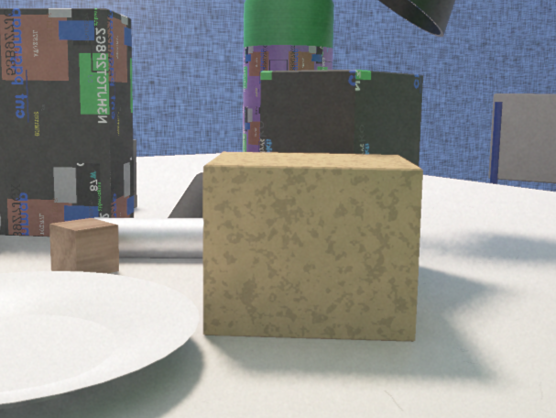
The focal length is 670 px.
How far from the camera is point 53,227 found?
410 millimetres

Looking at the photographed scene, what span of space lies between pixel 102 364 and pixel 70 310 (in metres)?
0.072

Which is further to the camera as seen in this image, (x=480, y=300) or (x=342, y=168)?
(x=480, y=300)

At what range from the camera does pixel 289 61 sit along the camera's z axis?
53.6cm

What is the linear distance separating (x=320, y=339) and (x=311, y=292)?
0.022 metres

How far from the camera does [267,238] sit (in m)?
0.301

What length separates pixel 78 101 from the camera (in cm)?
49.7

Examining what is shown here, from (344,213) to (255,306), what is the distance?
0.059 metres

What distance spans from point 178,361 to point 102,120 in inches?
10.62

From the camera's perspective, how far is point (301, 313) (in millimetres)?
306

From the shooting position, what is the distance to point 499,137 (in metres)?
2.504

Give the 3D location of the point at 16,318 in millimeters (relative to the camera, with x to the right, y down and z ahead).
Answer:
(-123, 51, 316)

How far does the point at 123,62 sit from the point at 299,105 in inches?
7.80

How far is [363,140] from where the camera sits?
0.381 m

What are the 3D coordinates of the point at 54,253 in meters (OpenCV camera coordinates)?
(-0.137, 0.027, 0.412)

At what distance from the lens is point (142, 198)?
71.8 cm

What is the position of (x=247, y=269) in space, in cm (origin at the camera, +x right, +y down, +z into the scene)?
(-1.4, 2.7, 30.4)

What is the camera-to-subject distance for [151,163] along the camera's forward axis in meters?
1.089

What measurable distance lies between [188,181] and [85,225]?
467 millimetres
